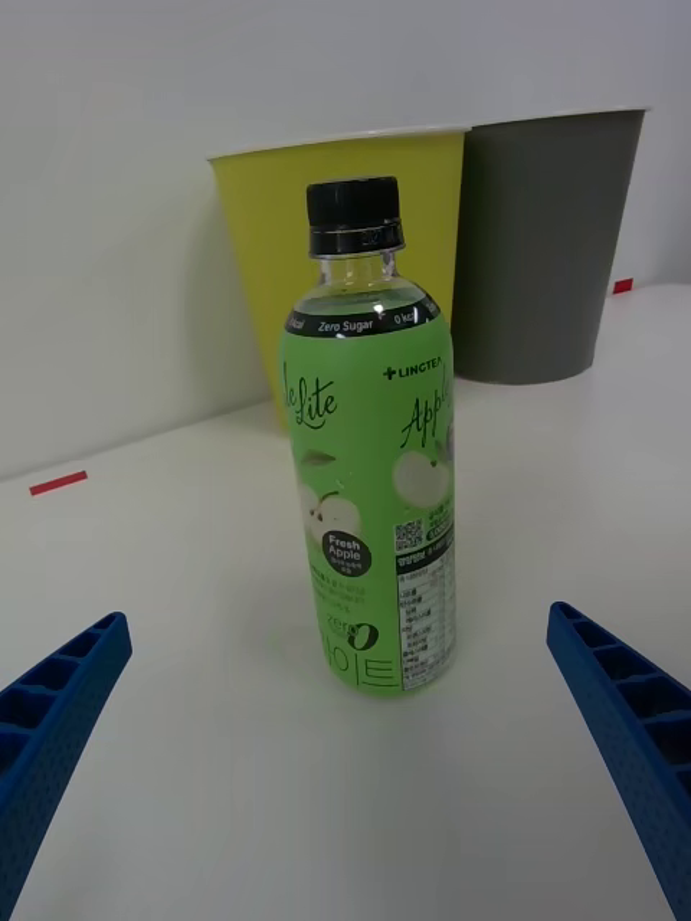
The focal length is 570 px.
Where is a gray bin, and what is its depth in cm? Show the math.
Location: (539, 228)
Opposite edges: (534, 382), (555, 118)
Size in pixels = sqrt((555 - 534)**2 + (382 - 118)**2) = 265 px
Real size ~ 22.8 cm
Distance from the camera = focal length * real size / size in pixels = 570 * 22.8 / 265 = 49.0 cm
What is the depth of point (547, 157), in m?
0.459
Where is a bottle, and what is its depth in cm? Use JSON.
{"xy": [367, 376], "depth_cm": 18.1}
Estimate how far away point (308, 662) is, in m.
0.276
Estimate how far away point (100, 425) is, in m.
0.522
